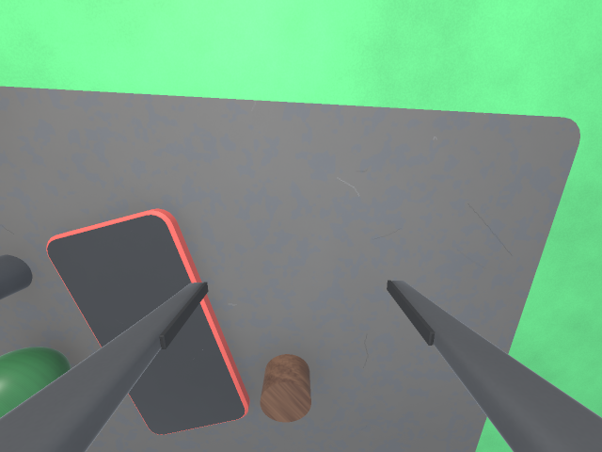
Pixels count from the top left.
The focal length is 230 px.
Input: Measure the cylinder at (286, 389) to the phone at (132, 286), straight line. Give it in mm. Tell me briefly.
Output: 105 millimetres
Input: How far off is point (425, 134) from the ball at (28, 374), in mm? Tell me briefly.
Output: Approximately 244 millimetres.
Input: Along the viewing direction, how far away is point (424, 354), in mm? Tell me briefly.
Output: The depth is 155 millimetres.
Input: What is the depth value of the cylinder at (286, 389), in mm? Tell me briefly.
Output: It's about 135 millimetres away.
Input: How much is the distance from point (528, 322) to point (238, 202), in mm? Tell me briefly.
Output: Looks like 196 millimetres.
